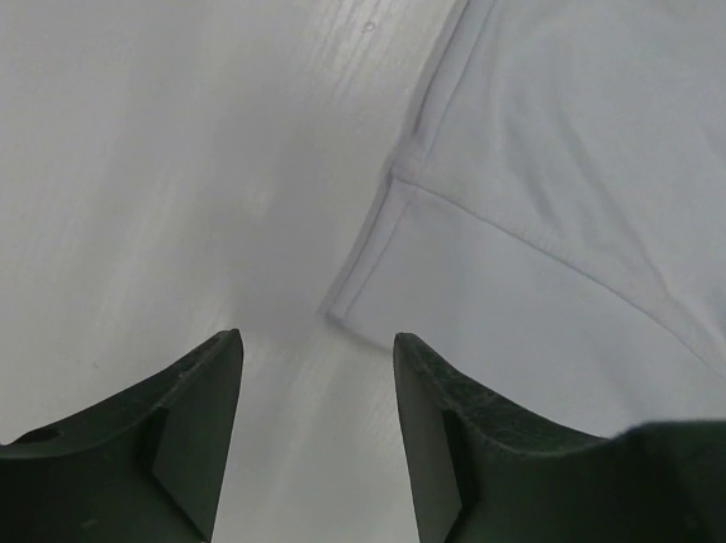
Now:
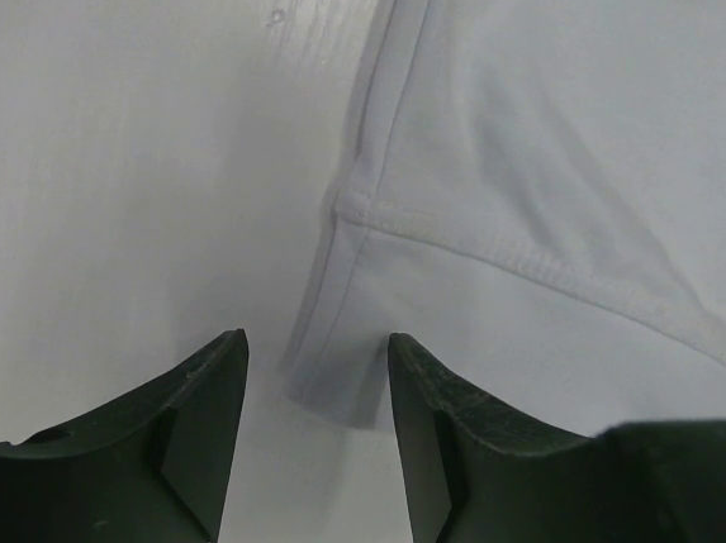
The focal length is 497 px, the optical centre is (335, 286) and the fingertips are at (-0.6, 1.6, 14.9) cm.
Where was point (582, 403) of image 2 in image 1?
[562, 358]
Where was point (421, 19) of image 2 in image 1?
[473, 41]
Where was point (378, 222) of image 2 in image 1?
[424, 182]
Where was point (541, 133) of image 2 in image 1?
[553, 134]
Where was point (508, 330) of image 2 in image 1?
[511, 285]
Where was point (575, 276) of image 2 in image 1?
[569, 247]
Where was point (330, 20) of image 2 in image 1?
[406, 35]
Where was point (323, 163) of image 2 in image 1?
[388, 135]
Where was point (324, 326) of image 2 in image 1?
[371, 261]
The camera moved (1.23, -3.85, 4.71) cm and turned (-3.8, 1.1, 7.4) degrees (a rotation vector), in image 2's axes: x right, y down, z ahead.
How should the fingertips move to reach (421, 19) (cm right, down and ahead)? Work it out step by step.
Same point in image 1: (473, 41)
Lens distortion: small
With the camera's turn undone = (473, 41) rotated by (3.8, -1.1, -7.4) degrees = (432, -16)
Disparity in y = -16 - 19 = -35 px
Pixels from centre = -16 - 286 = -302 px
Depth = (focal length × move down - pixels from centre × move ahead) / disparity = (497 × (-3.85) - (-302) × 4.71) / (-35) = (-1913.45 - (-1422.42)) / (-35) = -491.03 / (-35) = 14.0 cm
Right of the camera = (x - centre x) × depth / focal length = (421 - 335) × 14.0 / 497 = 2.4 cm
Down from the camera = (y - centre y) × depth / focal length = (19 - 286) × 14.0 / 497 = -7.5 cm
Offset = (right, down, depth) - fingertips = (2.4, -7.5, 14.0) - (-0.6, 1.6, 14.9) = (3.0, -9.1, -0.9) cm
Between the fingers? no
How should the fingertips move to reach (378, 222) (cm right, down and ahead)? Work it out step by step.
Same point in image 1: (424, 182)
Lens distortion: small
With the camera's turn undone = (424, 182) rotated by (3.8, -1.1, -7.4) degrees = (399, 137)
Disparity in y = 137 - 222 = -85 px
Pixels from centre = 137 - 286 = -149 px
Depth = (focal length × move down - pixels from centre × move ahead) / disparity = (497 × (-3.85) - (-149) × 4.71) / (-85) = (-1913.45 - (-701.79)) / (-85) = -1211.66 / (-85) = 14.3 cm
Right of the camera = (x - centre x) × depth / focal length = (378 - 335) × 14.3 / 497 = 1.2 cm
Down from the camera = (y - centre y) × depth / focal length = (222 - 286) × 14.3 / 497 = -1.8 cm
Offset = (right, down, depth) - fingertips = (1.2, -1.8, 14.3) - (-0.6, 1.6, 14.9) = (1.8, -3.4, -0.6) cm
Between the fingers? no
